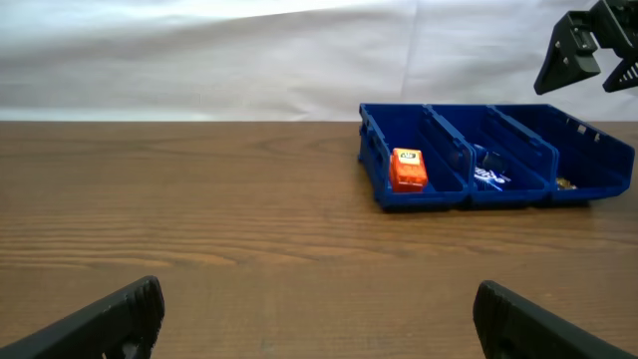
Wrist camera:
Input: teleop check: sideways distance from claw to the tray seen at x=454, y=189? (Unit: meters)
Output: right by 0.151
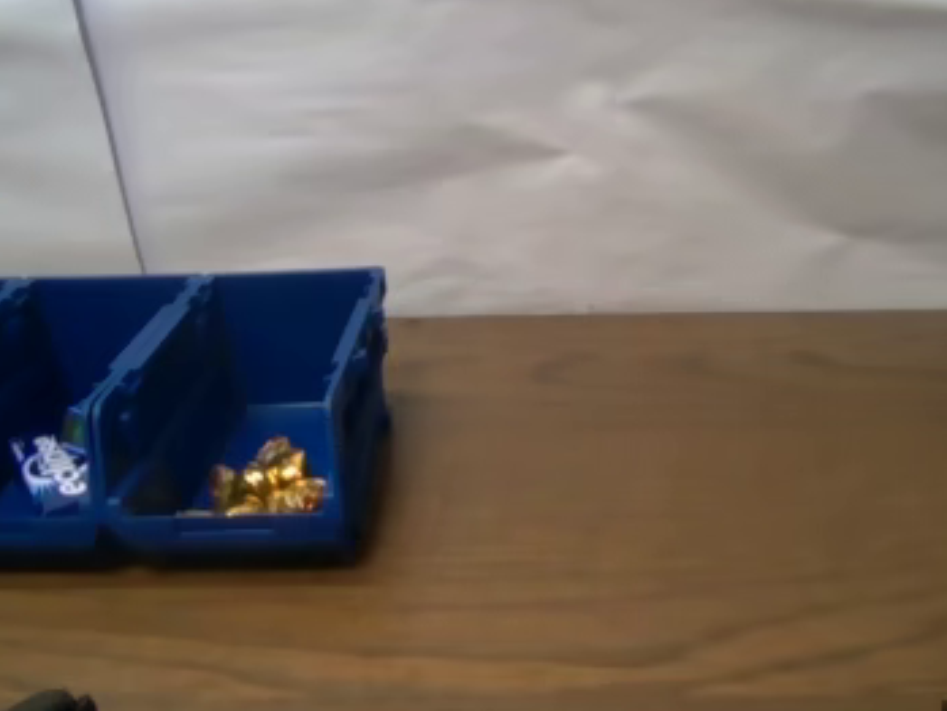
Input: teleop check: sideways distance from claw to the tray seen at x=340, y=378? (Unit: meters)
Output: left by 0.081
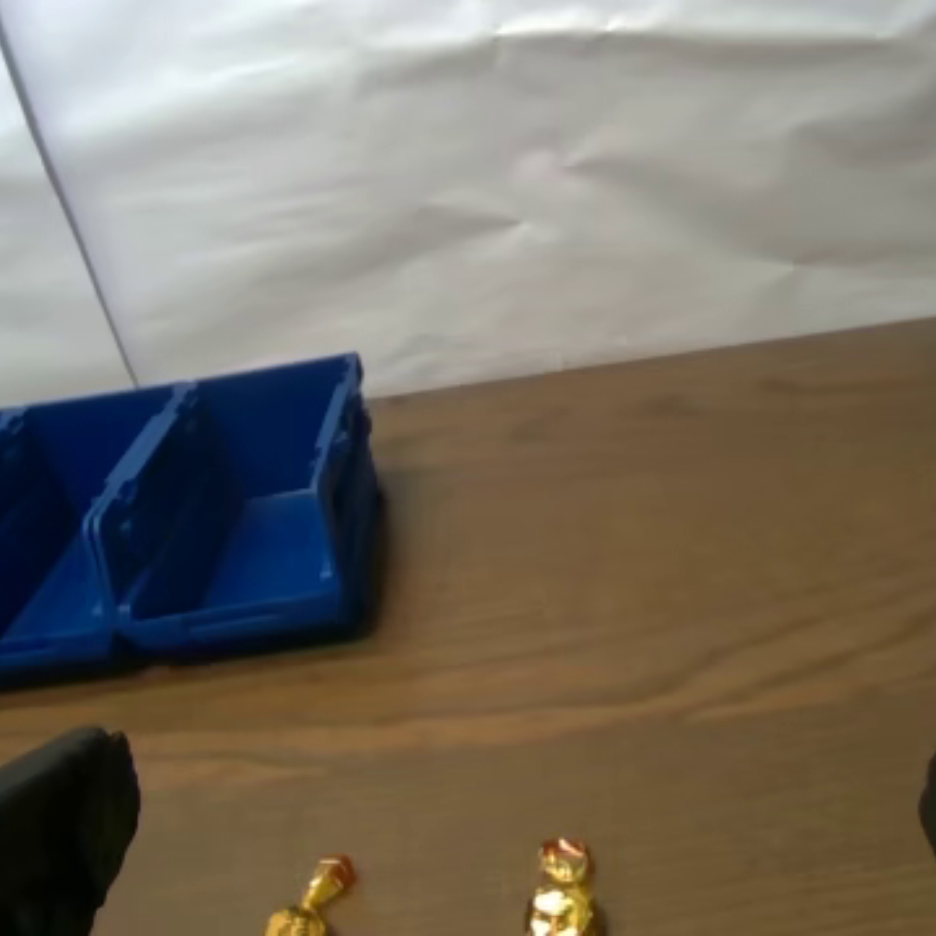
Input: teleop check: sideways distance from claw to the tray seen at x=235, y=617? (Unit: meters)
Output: left by 0.135
